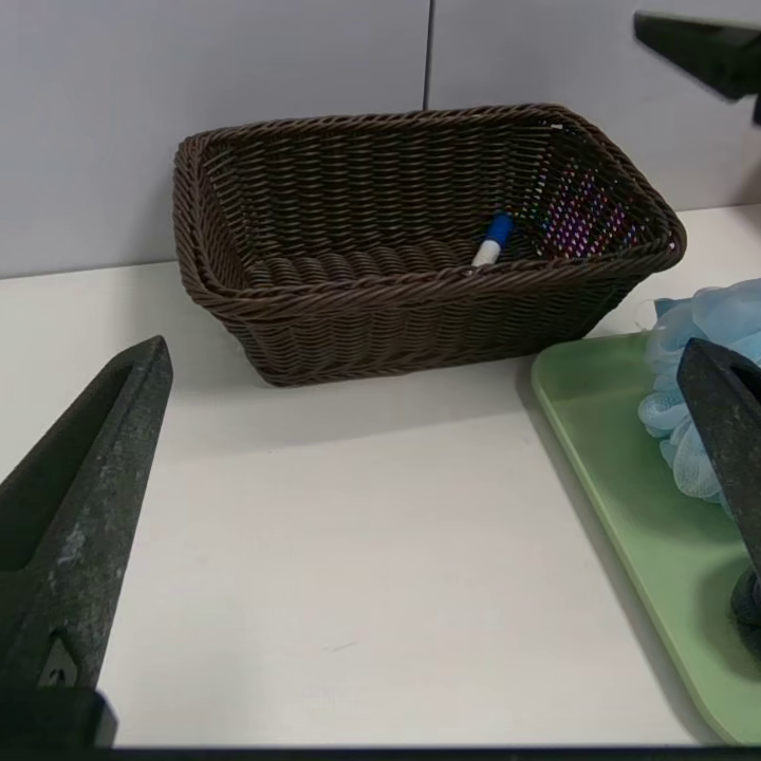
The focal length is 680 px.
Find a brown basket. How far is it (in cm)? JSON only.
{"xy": [334, 207], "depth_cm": 52.3}
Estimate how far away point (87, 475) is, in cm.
8.6
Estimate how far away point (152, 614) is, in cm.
33.6
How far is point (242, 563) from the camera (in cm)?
35.6
